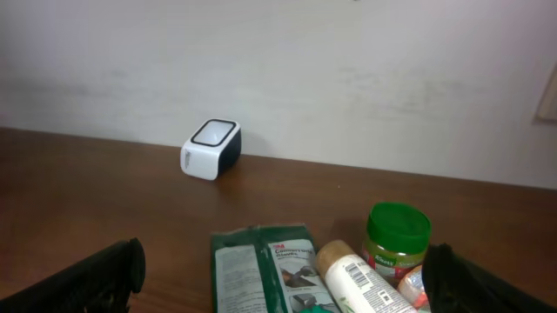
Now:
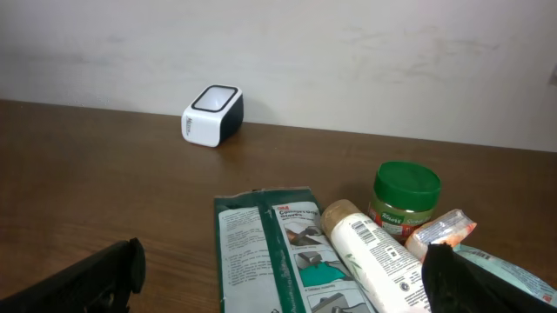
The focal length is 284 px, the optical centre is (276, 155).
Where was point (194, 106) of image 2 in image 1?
[193, 140]
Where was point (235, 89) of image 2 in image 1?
[233, 124]
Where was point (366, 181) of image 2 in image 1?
[361, 216]
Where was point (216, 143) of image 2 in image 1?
[214, 177]
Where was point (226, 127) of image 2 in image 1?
[224, 161]
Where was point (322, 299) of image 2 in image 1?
out of view
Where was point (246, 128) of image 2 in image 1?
[244, 160]
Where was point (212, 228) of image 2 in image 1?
[209, 267]
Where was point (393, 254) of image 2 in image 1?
[386, 298]
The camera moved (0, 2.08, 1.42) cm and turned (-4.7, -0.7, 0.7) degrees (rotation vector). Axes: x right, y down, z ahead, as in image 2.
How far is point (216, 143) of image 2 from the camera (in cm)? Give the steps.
In image 1: (214, 177)
Lens distortion: small
With the camera's turn undone = (214, 177) rotated by (4.7, 0.7, -0.7) degrees = (218, 154)
Shift in y = 154 - 143 = 11 px
Pixels from centre = 154 - 155 = -1 px
Depth = (focal length * move down - pixels from centre * move ahead) / shift = (284 * 2.08 - (-1) * 1.42) / 11 = (590.72 - (-1.42)) / 11 = 592.14 / 11 = 53.8 cm
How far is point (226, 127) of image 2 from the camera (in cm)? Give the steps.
In image 1: (224, 161)
Lens distortion: small
With the camera's turn undone = (224, 161) rotated by (4.7, 0.7, -0.7) degrees = (227, 138)
Shift in y = 138 - 127 = 11 px
Pixels from centre = 138 - 155 = -17 px
Depth = (focal length * move down - pixels from centre * move ahead) / shift = (284 * 2.08 - (-17) * 1.42) / 11 = (590.72 - (-24.14)) / 11 = 614.86 / 11 = 55.9 cm
